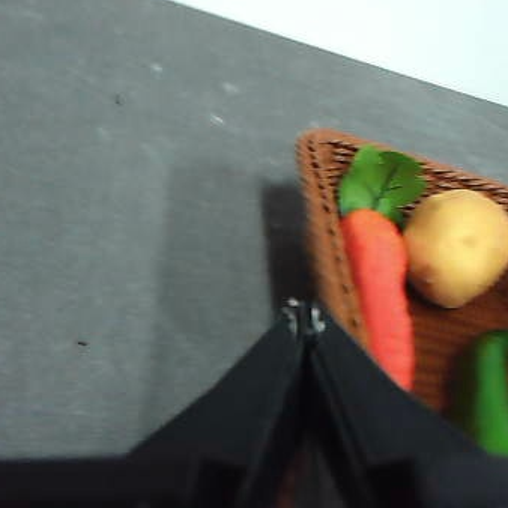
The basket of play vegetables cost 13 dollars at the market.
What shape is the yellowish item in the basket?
Roundish, like an oval
The gripper tips — how far from the tan potato at 459,247?
roughly 25.4 centimetres
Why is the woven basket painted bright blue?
The basket isn't blue; it's brown.
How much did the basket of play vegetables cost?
It cost 13 dollars.
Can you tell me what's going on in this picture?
A dark gripper is over a grey surface beside a brown woven basket that holds an orange-red carrot with a leafy top, a yellowish potato-like item and something green.
Sideways move to line up with the green pepper at 490,393, please.
8.4 centimetres to the right
